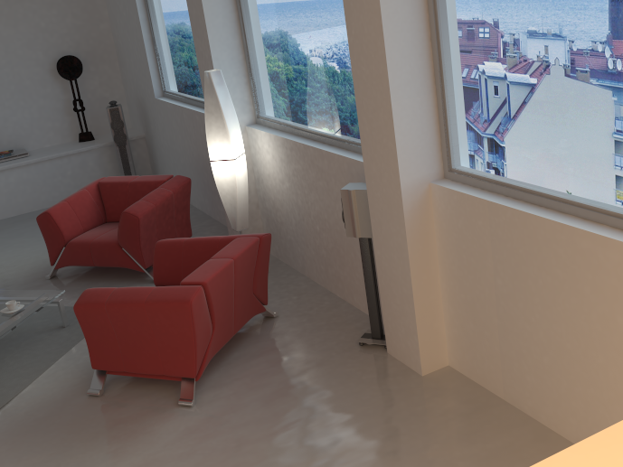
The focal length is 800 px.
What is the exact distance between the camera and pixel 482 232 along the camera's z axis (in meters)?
4.34

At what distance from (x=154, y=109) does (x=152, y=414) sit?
5.41 metres

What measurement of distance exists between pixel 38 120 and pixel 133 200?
3.48 m

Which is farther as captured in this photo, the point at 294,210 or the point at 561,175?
the point at 294,210

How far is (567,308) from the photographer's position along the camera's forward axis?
3895 mm

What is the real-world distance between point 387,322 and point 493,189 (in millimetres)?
1301

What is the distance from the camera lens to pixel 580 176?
3.75 meters

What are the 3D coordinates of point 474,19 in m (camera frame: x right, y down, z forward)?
(0.84, -1.11, 4.10)

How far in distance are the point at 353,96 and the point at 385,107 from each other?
101 centimetres

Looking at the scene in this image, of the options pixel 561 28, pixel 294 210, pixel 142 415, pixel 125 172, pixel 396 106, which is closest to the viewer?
pixel 561 28

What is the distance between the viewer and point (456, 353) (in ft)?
16.2

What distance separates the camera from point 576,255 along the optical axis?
3730 millimetres

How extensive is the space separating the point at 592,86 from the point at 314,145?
8.97ft

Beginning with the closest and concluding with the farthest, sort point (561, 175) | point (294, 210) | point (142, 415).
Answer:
point (561, 175) < point (142, 415) < point (294, 210)

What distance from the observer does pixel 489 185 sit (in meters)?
4.33

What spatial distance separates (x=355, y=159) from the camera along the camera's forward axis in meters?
5.41

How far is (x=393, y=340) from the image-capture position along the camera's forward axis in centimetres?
519

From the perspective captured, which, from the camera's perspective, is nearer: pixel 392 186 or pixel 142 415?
pixel 392 186

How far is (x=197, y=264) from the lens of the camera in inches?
229

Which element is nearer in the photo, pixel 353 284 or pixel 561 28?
pixel 561 28

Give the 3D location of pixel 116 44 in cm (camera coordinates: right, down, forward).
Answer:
(-258, -250, 1048)

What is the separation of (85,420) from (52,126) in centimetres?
631

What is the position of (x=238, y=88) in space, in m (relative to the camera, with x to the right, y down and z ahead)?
(-0.64, -1.26, 6.96)
